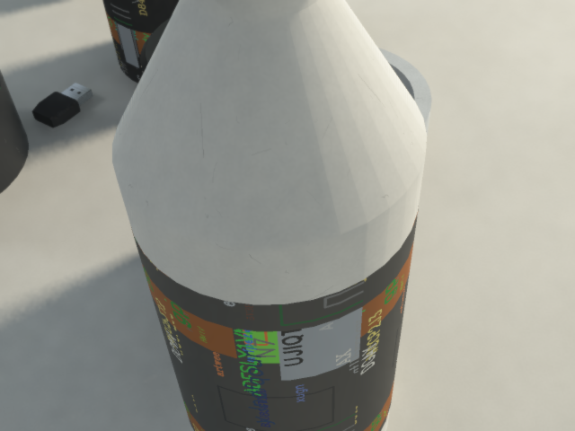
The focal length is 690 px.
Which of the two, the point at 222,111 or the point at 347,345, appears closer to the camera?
the point at 222,111

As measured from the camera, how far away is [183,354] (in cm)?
17.2

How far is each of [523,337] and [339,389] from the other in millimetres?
112

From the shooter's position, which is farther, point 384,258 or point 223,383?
point 223,383

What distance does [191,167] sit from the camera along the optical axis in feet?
0.42

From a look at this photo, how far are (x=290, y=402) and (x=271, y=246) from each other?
0.06 m

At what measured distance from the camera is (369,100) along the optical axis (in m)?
0.13

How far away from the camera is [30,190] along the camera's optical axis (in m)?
0.32

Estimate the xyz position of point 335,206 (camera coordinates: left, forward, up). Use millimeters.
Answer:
(-9, 129, 2)

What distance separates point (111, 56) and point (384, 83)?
0.29 meters

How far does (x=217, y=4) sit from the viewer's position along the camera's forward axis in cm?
11.7

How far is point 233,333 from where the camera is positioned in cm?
15.0

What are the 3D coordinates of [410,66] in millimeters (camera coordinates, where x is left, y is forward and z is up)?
(-60, 336, 72)

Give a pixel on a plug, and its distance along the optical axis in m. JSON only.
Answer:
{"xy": [61, 105], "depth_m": 0.353}

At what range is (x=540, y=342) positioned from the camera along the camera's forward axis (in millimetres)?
254

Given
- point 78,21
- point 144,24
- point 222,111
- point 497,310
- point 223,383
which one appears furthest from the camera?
point 78,21

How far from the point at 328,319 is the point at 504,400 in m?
0.12

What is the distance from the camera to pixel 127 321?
268mm
